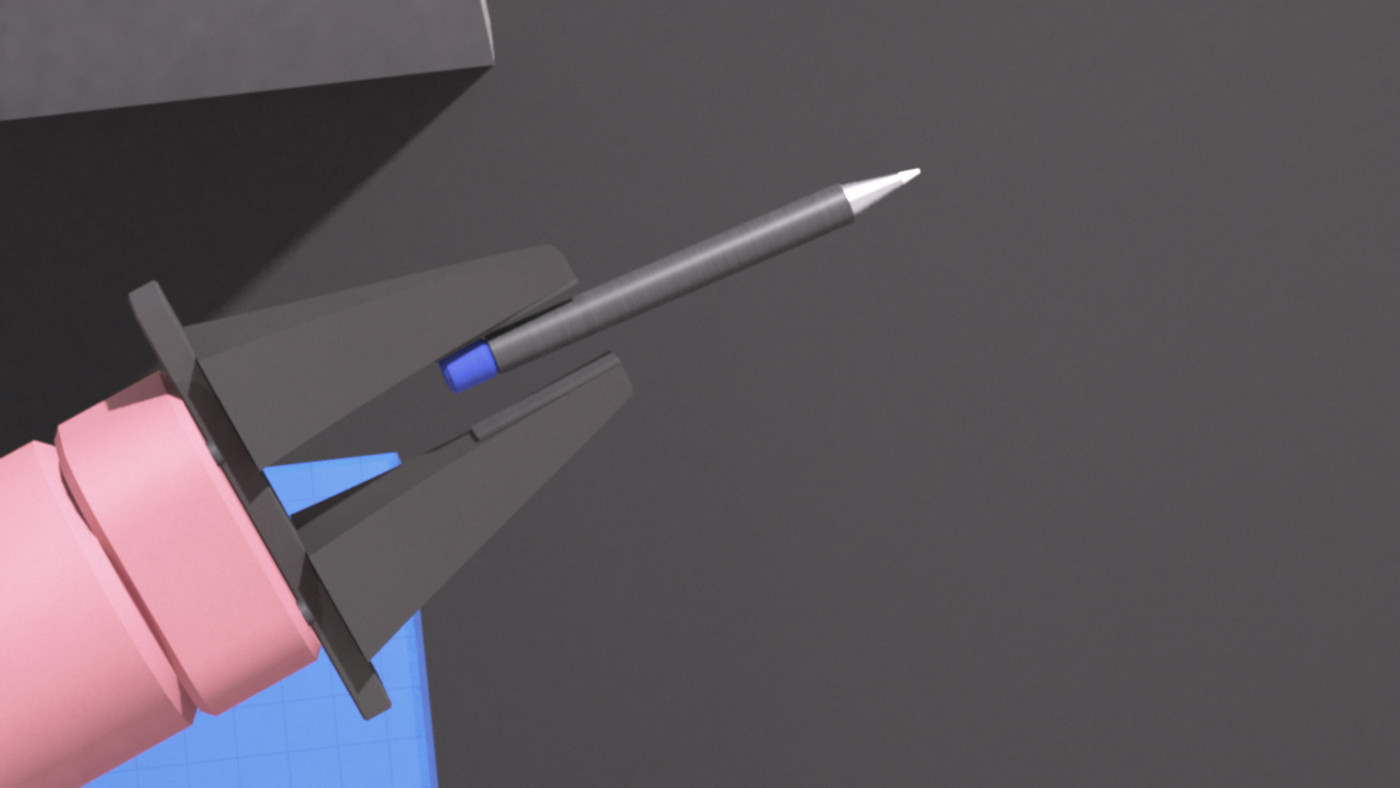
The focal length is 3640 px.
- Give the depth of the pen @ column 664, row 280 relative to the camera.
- approximately 0.671 meters
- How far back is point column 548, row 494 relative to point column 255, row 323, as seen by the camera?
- approximately 0.946 meters
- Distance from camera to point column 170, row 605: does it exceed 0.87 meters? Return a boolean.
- false
